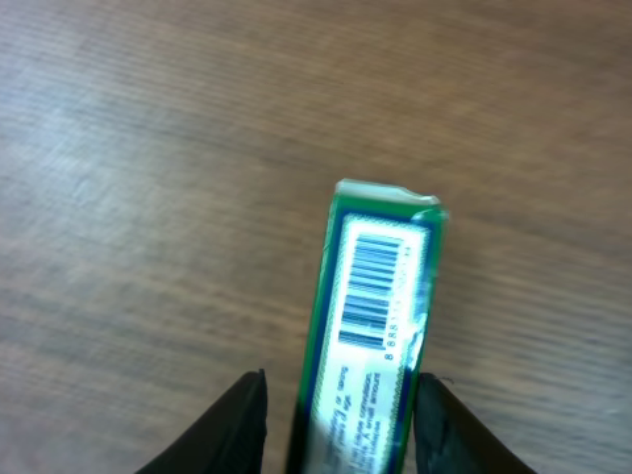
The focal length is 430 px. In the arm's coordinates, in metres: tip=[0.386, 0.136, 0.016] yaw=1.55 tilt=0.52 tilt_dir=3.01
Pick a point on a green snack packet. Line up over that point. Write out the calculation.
Green snack packet: at (368, 327)
Going straight down, the gripper lands at: (338, 392)
Offset right in the image ≈ 0.006 m
Offset up in the image ≈ 0.016 m
Image right, in the arm's axes = (cos(yaw), sin(yaw)) = (cos(1.55), sin(1.55)) = (0.021, 1.000)
Image up, in the arm's axes = (-sin(yaw), cos(yaw)) = (-1.000, 0.021)
Move = offset right · image right + offset up · image up = 0.006 · (0.021, 1.000) + 0.016 · (-1.000, 0.021) = (-0.016, 0.006) m
Goal = tip + move = (0.386, 0.136) + (-0.016, 0.006) = (0.370, 0.142) m
Length of the move = √((-0.016)² + 0.006²) = 0.017 m
Lined up before moving (within 0.02 m)? 0.017 < 0.02, so yes
